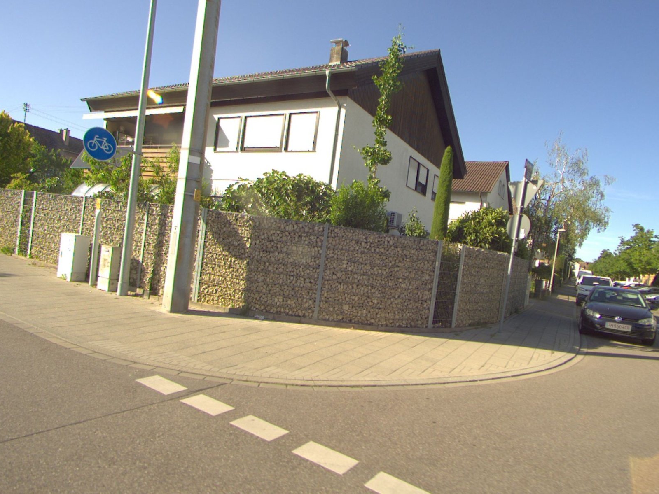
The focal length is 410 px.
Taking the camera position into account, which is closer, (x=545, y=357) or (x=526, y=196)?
(x=545, y=357)

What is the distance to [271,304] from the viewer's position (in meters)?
7.85

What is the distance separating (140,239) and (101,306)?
1905mm

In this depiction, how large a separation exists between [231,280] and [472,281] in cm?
535

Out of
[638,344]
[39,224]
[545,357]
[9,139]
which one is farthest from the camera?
[9,139]

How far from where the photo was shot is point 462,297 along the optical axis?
29.5 ft

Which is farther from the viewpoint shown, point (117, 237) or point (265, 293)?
point (117, 237)

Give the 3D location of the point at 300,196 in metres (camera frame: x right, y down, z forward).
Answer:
(-0.79, -1.33, 11.20)

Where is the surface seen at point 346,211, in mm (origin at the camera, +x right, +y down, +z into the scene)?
(342, -669, 8027)

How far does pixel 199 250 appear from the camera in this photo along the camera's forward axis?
8.28 meters

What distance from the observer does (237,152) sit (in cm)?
1445

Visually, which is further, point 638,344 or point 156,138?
point 156,138

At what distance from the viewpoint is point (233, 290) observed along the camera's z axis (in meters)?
8.01

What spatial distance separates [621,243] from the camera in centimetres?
6786

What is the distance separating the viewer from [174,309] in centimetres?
741

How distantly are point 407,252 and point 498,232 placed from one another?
4.41m

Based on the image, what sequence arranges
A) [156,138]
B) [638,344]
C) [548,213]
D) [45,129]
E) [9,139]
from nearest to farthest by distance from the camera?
[638,344], [156,138], [9,139], [548,213], [45,129]

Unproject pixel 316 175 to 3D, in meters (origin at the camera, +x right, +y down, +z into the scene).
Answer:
(-0.41, -2.12, 12.75)

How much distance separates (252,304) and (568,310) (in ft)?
57.8

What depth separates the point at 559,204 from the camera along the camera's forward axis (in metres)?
28.6

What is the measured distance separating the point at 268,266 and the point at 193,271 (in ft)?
5.08

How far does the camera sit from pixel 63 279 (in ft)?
31.3

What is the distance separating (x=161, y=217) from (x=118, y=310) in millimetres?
2117
